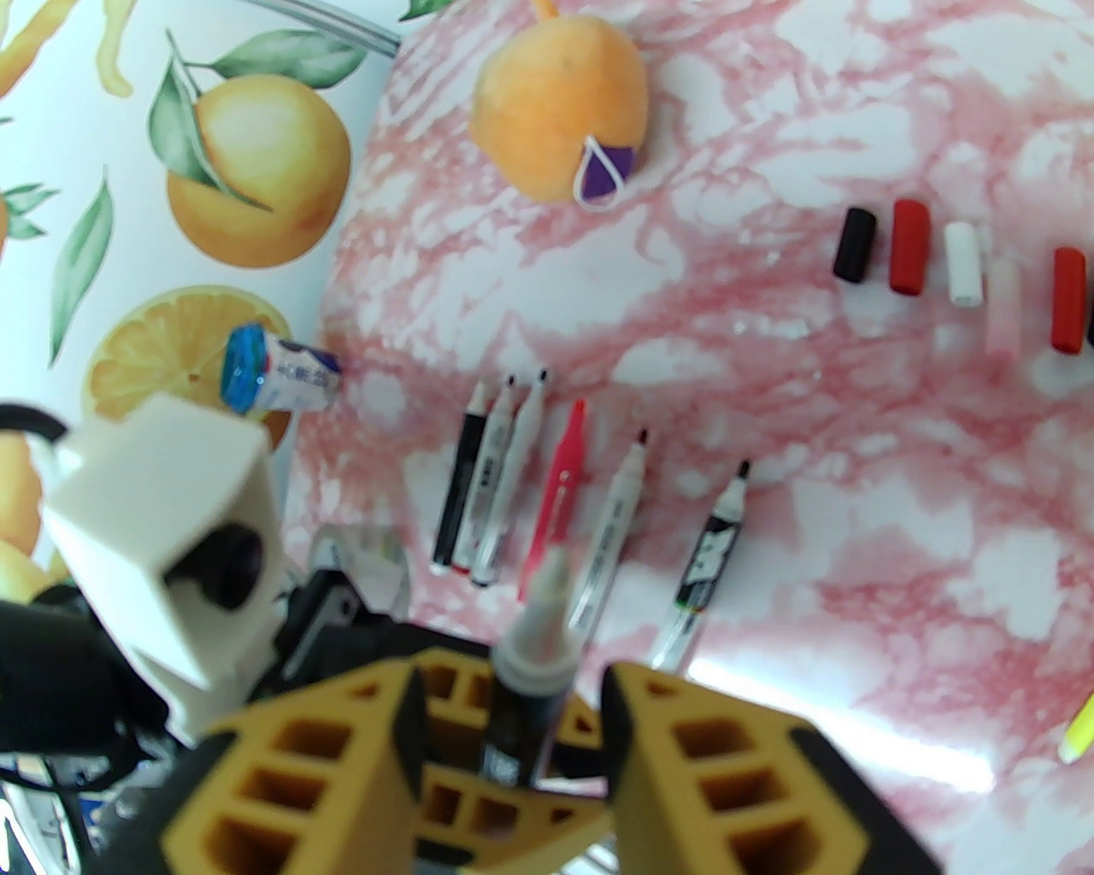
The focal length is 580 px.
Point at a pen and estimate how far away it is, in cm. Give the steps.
Location: (526, 430)
Edges: (480, 585), (543, 370)
Span in pixels = √((543 − 480)² + (585 − 370)²) = 224 px
Physical span ≈ 13.6 cm
Distance = focal length × physical span ÷ span in pixels = 580 × 13.6 ÷ 224 = 35.2 cm
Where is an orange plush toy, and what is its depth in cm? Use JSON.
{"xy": [560, 108], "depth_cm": 24.7}
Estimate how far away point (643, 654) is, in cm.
25.8
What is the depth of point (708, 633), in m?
0.23
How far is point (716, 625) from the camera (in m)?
0.23
